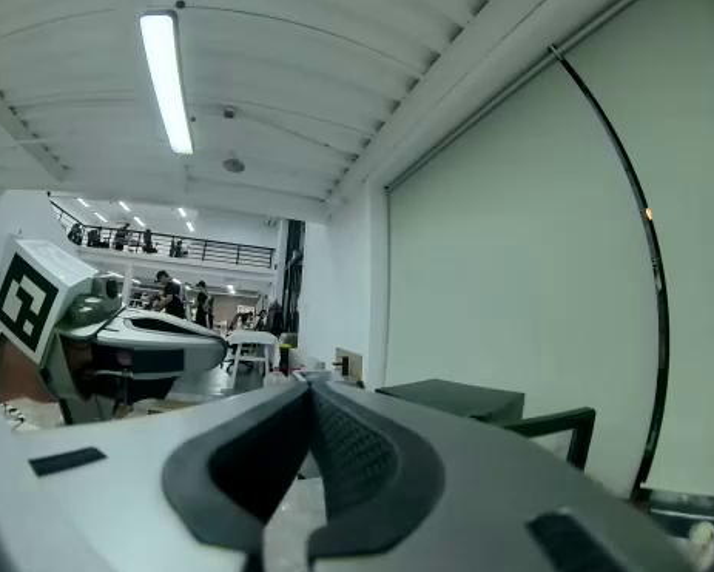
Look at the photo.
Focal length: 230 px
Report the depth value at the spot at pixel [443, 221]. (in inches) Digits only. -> 64.1
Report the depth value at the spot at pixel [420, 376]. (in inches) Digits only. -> 65.5
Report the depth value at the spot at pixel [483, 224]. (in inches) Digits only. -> 52.7
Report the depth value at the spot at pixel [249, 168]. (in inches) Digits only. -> 90.0
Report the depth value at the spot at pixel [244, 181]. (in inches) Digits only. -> 99.0
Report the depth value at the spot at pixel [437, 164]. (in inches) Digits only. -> 66.5
